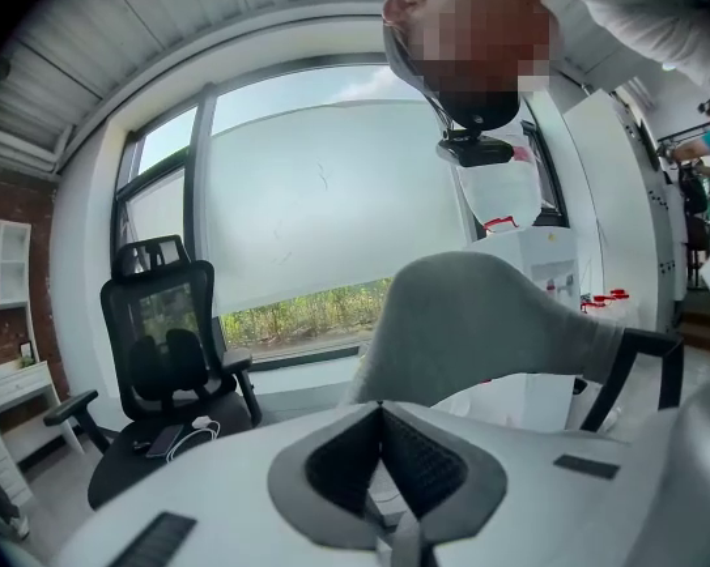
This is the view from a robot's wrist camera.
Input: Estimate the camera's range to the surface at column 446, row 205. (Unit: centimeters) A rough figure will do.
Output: Roughly 110 cm from the viewpoint.
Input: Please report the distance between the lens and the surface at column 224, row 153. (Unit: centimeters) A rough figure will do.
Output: Depth: 112 cm.
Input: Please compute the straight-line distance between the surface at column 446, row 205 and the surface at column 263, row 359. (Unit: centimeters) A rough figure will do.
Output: Somewhere around 147 cm.
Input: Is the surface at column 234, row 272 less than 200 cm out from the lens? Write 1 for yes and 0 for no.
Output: 1
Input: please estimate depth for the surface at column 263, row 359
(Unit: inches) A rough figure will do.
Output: I'd say 44 in.
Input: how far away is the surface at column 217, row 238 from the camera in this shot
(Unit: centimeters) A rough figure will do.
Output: 111 cm.
